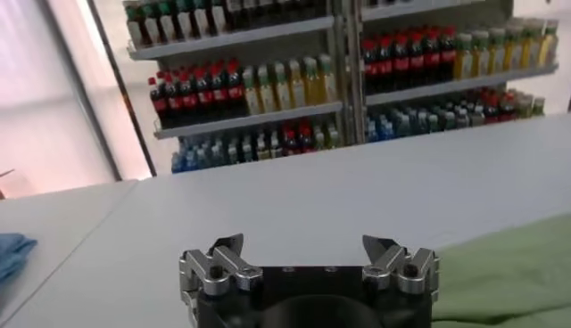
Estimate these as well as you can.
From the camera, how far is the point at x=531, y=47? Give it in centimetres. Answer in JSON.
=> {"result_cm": 127.5}
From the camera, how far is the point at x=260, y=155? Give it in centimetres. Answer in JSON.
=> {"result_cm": 142.2}
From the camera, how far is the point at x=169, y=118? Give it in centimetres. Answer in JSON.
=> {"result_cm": 136.5}
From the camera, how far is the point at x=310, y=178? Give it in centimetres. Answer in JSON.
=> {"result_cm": 57.9}
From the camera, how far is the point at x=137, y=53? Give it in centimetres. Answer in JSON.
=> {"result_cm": 124.1}
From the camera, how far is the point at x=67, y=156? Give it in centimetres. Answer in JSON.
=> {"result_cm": 204.9}
